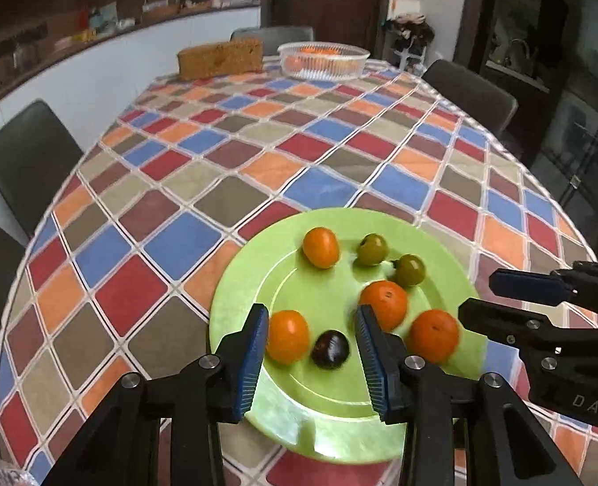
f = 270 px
the spot at pixel x=270, y=351 camera depth ... 0.173 meters
the spot at pixel x=237, y=283 distance to camera ... 0.212 meters
the spot at pixel x=439, y=370–the spot at pixel x=318, y=32 distance ... 2.408 meters
range to the spot at pixel x=387, y=183 ... 0.330 meters
